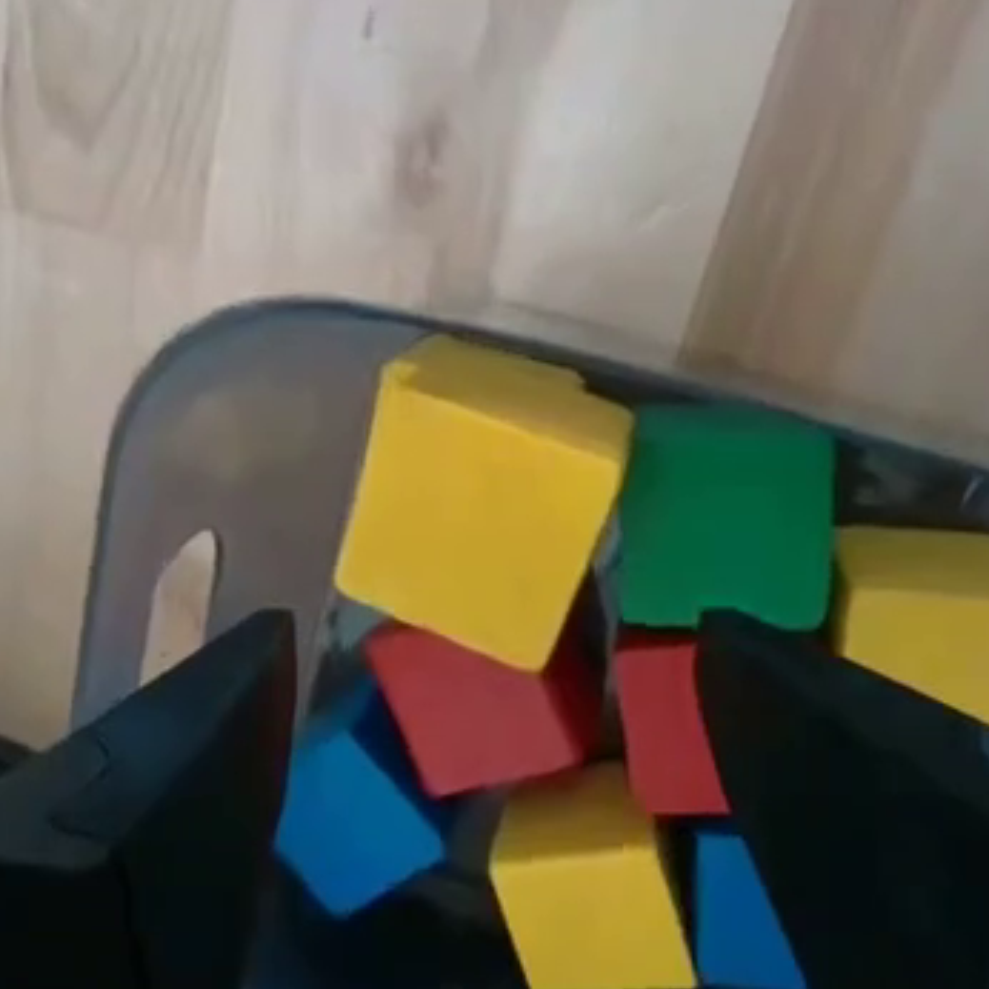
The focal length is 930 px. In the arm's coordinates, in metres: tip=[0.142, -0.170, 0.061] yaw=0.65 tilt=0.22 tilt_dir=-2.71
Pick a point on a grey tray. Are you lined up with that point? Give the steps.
Grey tray: pixel (155, 441)
Going straight down, the gripper lands at: (502, 606)
Gap right in the image ≈ -0.081 m
Gap up in the image ≈ 0.004 m
Image right, in the arm's axes = (cos(yaw), sin(yaw)) = (cos(0.65), sin(0.65)) = (0.796, 0.605)
Image up, in the arm's axes = (-sin(yaw), cos(yaw)) = (-0.605, 0.796)
Move = gap right * image right + gap up * image up = -0.081 * (0.796, 0.605) + 0.004 * (-0.605, 0.796) = (-0.067, -0.046) m
Target = tip + move = (0.142, -0.170) + (-0.067, -0.046) = (0.075, -0.216) m
Length of the move = sqrt((-0.067)^2 + (-0.046)^2) = 0.081 m
Lined up (within 0.02 m)? 0.081 >= 0.02, so no
